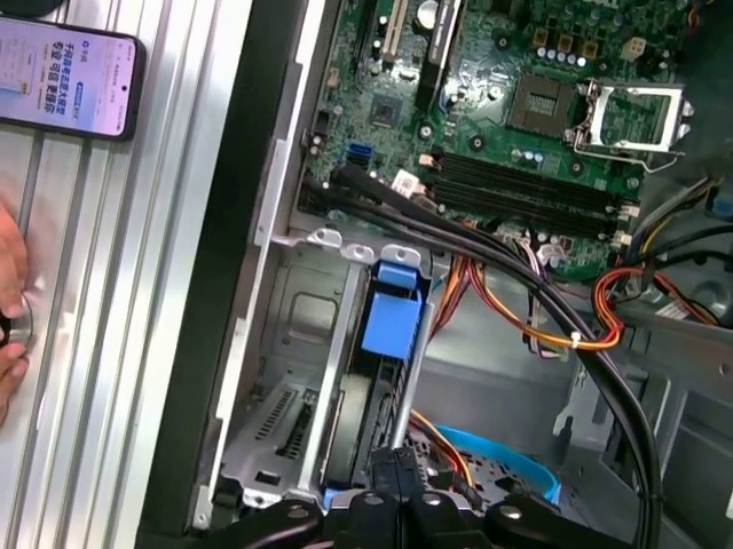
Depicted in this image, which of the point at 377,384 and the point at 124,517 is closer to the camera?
the point at 377,384

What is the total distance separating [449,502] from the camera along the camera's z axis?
11.1cm

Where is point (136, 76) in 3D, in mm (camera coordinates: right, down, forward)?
(-174, -155, 340)

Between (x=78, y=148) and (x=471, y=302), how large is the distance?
0.33m

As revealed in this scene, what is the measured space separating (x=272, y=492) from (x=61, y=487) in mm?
279

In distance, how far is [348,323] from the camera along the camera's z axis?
8.03 inches

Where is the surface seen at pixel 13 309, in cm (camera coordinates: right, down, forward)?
(-27.1, 2.3, 34.3)

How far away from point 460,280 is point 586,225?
11.9 cm

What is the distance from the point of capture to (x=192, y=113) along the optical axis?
0.35m

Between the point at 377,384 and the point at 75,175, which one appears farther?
the point at 75,175

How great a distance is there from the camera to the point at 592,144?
0.32 meters

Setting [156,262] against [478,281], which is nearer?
[478,281]

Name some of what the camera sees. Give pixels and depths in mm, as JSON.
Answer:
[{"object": "phone", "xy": [70, 79], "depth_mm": 339}, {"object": "disk", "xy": [387, 316], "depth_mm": 199}]

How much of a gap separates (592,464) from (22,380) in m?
0.45

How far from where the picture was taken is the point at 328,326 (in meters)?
0.36

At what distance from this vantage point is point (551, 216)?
12.95 inches

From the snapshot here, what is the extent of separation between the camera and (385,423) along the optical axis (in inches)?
8.24

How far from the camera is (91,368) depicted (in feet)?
1.20
